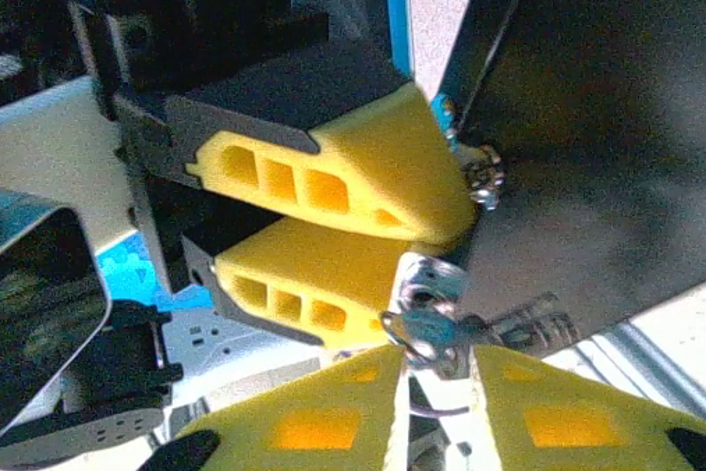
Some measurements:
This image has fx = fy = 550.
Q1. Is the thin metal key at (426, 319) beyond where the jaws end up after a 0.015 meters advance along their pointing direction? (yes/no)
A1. Yes

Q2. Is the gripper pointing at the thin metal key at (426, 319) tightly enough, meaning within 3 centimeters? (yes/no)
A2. Yes

